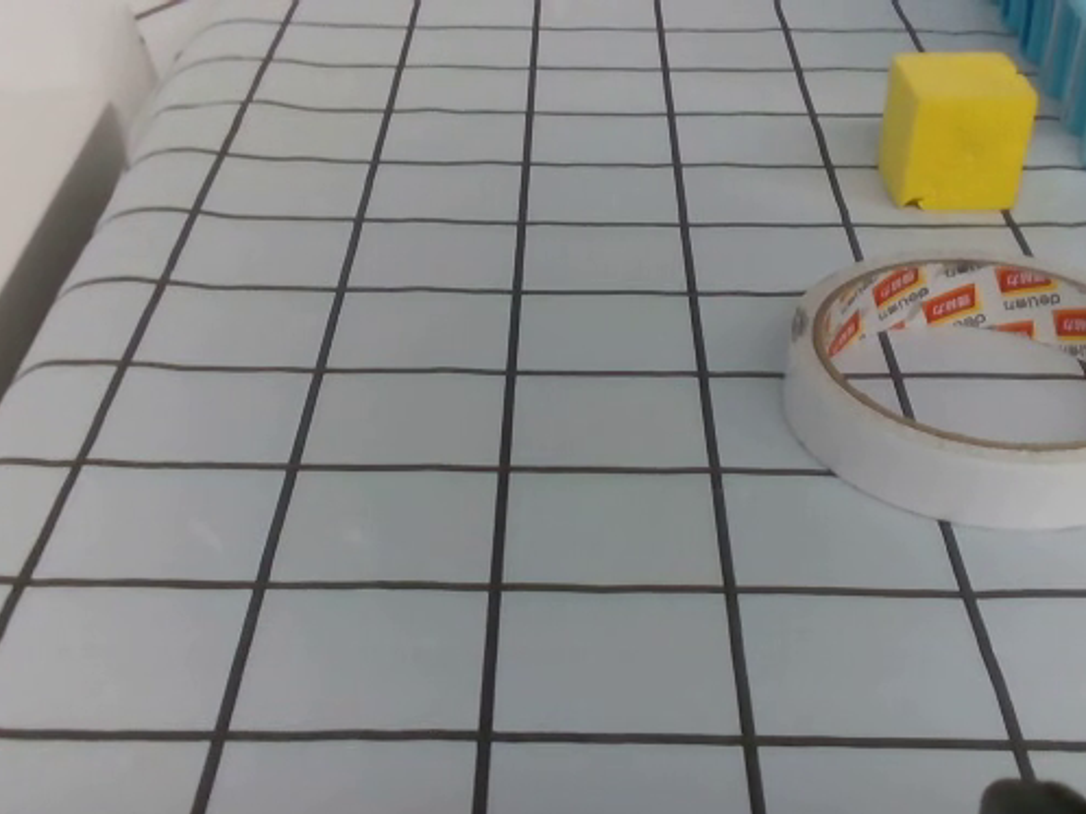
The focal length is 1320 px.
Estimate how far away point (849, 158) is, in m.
0.454
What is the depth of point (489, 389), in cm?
34.2
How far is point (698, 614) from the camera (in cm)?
27.7
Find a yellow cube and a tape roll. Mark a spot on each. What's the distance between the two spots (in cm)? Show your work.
Yellow cube: pixel (958, 110), depth ≈ 40.1 cm
Tape roll: pixel (930, 470), depth ≈ 29.6 cm
Difference across the image ≈ 11.9 cm
Depth difference = 40.1 - 29.6 = 10.5 cm
Distance = sqrt(difference across the image^2 + depth difference^2) = sqrt(11.9^2 + 10.5^2) = 15.9 cm
